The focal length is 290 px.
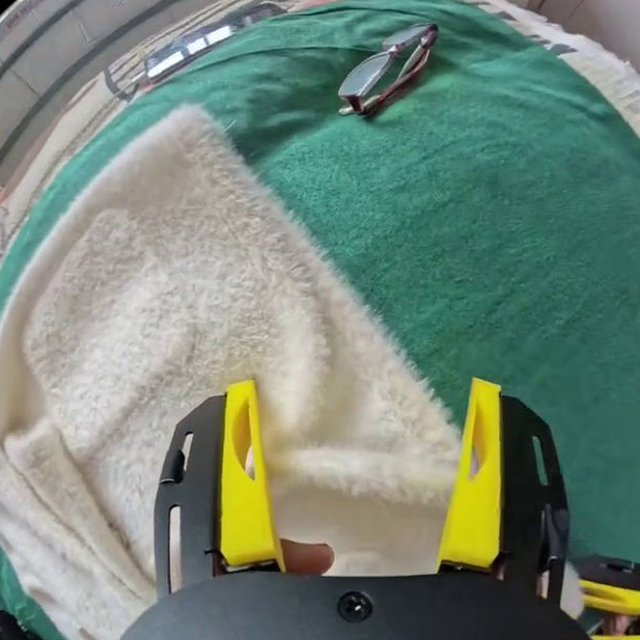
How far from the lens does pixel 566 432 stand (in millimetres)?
135

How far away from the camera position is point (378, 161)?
19.3 centimetres

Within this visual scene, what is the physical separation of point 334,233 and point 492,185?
0.405 feet

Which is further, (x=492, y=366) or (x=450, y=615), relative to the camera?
(x=492, y=366)

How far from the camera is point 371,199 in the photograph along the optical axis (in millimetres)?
187

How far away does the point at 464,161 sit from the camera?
0.188 m

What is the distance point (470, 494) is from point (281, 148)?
0.235m

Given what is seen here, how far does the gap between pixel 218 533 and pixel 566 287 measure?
9.63 inches

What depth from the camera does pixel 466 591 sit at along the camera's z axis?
3.4cm

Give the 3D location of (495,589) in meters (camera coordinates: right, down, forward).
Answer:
(0.032, 0.050, 0.032)

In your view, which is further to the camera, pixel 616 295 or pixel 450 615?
pixel 616 295

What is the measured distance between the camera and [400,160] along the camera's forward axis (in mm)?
192

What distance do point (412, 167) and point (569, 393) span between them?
19.1 centimetres

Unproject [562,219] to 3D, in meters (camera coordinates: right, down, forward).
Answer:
(0.182, -0.090, 0.173)

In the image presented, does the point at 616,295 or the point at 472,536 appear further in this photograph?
the point at 616,295

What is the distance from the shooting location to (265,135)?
20.7 cm

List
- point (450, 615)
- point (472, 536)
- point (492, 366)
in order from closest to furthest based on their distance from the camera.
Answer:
point (450, 615) < point (472, 536) < point (492, 366)

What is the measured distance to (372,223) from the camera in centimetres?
18.3

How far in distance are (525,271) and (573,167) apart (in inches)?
5.23

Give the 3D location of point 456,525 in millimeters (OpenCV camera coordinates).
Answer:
(33, 50, 54)

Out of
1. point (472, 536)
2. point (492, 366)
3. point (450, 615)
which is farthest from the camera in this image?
point (492, 366)

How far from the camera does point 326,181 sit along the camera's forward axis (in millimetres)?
192

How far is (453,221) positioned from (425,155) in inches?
2.28
